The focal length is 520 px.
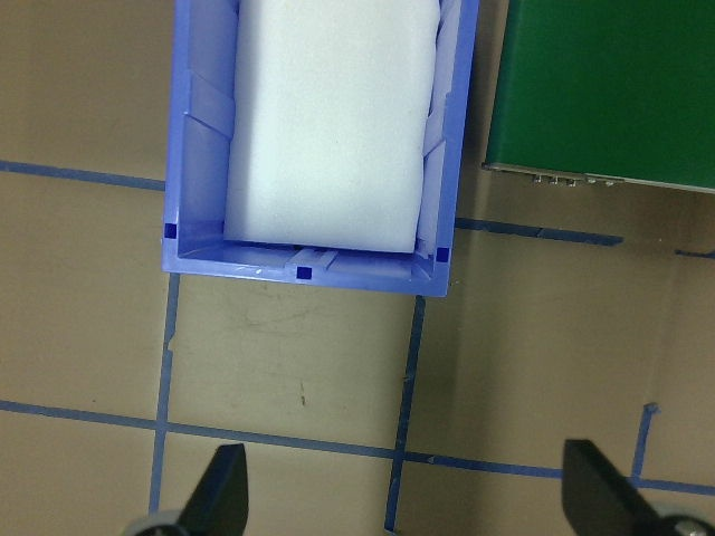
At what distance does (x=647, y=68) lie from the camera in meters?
0.407

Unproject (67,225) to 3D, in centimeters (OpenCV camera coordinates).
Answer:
(-28.5, -4.2, 50.0)

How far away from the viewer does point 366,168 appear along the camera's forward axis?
45.3 cm

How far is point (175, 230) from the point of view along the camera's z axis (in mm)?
358

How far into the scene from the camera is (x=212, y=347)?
1.675 feet

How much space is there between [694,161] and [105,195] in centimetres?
51.9

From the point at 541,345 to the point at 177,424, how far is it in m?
0.371

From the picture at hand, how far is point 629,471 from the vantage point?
20.37 inches

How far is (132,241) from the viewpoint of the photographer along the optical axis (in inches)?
19.70

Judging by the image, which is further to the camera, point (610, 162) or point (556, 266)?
point (556, 266)

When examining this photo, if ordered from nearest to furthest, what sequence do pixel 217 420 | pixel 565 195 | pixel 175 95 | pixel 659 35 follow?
1. pixel 175 95
2. pixel 659 35
3. pixel 565 195
4. pixel 217 420

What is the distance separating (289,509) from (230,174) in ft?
1.117

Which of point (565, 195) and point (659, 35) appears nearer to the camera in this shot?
point (659, 35)

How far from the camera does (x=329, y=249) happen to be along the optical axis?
471 millimetres

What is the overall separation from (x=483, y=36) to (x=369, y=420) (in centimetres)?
38.1

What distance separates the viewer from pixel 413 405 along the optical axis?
0.514m

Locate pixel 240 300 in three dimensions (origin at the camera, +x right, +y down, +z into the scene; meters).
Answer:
(-0.118, 0.032, 0.504)

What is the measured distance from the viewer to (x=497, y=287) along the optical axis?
0.499 m

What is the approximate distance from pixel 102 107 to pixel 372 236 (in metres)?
0.284

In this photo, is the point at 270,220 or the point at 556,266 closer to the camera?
the point at 270,220

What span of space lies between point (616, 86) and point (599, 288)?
0.616 ft

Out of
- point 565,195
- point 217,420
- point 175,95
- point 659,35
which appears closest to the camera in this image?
point 175,95

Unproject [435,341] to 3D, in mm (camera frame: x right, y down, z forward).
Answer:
(72, 71, 506)
